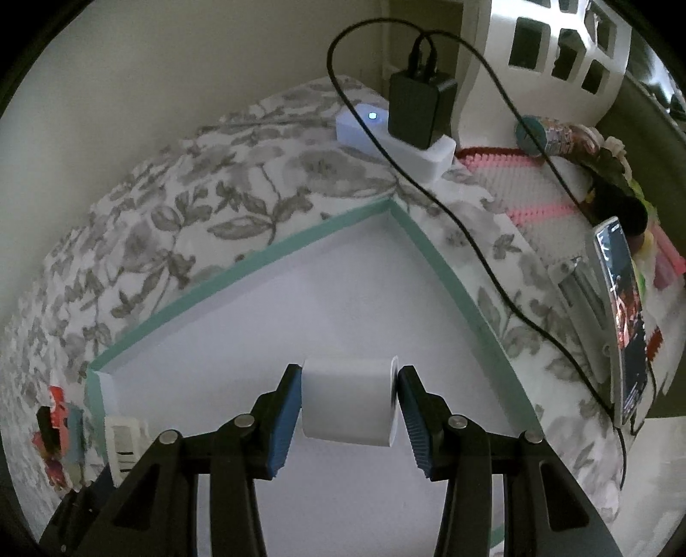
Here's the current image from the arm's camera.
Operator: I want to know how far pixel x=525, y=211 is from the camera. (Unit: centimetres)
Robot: 20.9 cm.
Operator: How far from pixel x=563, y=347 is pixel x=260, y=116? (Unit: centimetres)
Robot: 42.0 cm.
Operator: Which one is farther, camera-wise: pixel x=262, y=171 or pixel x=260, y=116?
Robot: Pixel x=260, y=116.
